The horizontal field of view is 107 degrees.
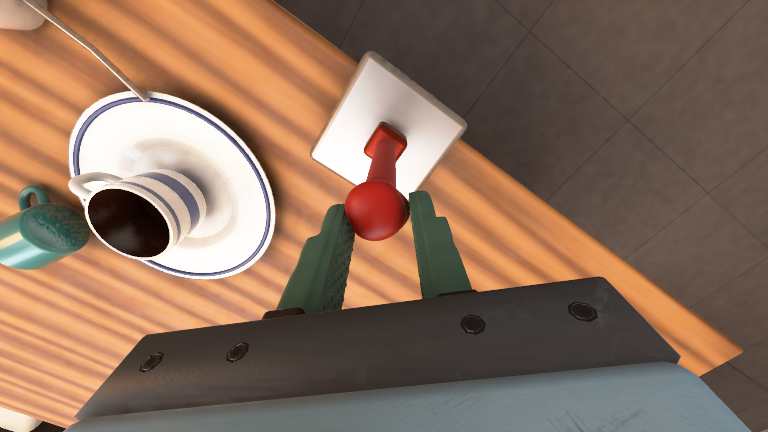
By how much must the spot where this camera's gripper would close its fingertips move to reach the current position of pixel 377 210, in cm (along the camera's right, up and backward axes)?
(-0.1, 0.1, 2.1)

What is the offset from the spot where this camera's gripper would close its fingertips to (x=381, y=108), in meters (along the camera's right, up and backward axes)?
(-0.001, 0.110, -0.140)

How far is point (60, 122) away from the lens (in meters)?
0.366

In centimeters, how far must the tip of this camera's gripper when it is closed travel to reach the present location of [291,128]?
26.1

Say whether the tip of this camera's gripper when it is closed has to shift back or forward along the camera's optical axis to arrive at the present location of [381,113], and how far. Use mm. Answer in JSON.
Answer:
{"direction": "forward", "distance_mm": 143}

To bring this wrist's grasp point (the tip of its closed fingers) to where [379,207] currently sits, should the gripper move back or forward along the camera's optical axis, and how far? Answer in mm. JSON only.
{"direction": "back", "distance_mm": 22}

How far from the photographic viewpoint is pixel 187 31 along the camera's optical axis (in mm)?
318

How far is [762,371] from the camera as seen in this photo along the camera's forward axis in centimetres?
157.7

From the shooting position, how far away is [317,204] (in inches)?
15.91

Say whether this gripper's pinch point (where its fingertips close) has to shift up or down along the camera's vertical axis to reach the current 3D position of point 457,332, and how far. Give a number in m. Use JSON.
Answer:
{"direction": "down", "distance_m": 0.024}

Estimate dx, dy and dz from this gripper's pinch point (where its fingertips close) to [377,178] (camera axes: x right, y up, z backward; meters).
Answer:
(-0.002, 0.021, -0.014)

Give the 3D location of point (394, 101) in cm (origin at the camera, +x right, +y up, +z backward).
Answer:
(1.1, 11.7, -29.0)

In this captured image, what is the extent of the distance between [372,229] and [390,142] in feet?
0.493

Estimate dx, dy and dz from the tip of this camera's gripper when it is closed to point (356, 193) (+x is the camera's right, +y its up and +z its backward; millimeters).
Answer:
(-11, 9, 20)

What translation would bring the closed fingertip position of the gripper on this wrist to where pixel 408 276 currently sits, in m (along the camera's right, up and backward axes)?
(0.041, -0.098, -0.300)

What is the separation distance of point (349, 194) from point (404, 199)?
0.029 metres

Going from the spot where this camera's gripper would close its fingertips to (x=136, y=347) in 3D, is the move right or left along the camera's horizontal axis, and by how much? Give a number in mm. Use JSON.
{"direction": "left", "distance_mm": 58}

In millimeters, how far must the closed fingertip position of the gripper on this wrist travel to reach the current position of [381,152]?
84

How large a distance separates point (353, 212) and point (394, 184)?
1.83 inches

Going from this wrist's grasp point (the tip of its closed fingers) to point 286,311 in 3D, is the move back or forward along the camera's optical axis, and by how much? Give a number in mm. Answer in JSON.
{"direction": "back", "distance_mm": 70}
